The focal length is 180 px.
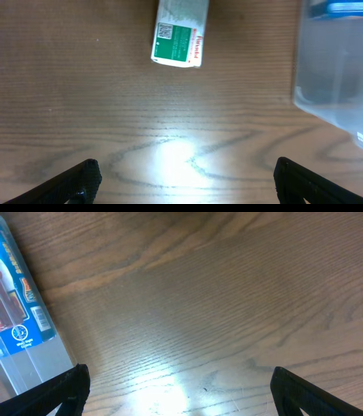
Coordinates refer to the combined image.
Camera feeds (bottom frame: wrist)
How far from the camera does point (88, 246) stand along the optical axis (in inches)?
10.13

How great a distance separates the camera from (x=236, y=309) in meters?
0.273

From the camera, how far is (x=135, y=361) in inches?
11.10

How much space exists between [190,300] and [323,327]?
0.208 metres

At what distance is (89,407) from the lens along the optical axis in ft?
0.956

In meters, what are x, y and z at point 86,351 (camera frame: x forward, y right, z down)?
(0.279, -0.142, 0.058)

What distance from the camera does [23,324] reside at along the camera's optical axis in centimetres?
23.7

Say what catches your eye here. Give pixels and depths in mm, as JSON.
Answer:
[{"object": "container", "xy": [46, 364], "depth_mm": 278}, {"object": "blue packet", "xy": [16, 297], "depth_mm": 233}]

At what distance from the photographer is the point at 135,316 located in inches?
10.71

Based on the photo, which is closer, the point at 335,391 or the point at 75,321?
the point at 75,321

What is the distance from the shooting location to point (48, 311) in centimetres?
26.9

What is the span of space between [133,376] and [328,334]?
308 millimetres

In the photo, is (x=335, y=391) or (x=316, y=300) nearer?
(x=316, y=300)

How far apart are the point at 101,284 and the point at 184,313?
12.8 cm

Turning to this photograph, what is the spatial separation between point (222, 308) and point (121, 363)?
6.88 inches

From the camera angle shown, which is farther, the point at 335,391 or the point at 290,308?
the point at 335,391

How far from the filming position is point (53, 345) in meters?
0.274

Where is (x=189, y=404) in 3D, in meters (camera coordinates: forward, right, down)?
(0.293, 0.015, 0.146)
